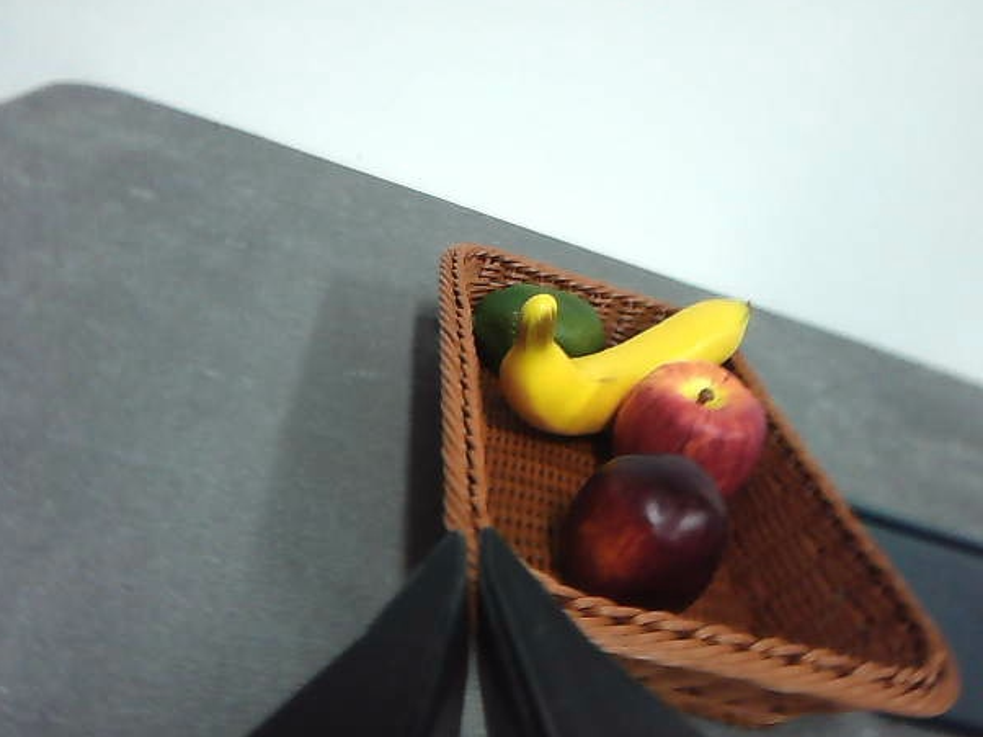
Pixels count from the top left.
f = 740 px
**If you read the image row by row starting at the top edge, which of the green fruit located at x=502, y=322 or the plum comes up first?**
The green fruit

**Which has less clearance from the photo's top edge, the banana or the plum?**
The banana

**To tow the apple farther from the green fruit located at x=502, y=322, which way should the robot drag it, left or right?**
Right

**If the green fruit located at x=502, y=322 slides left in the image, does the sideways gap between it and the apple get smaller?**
No

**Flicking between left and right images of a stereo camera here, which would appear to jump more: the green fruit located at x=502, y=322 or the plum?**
The plum

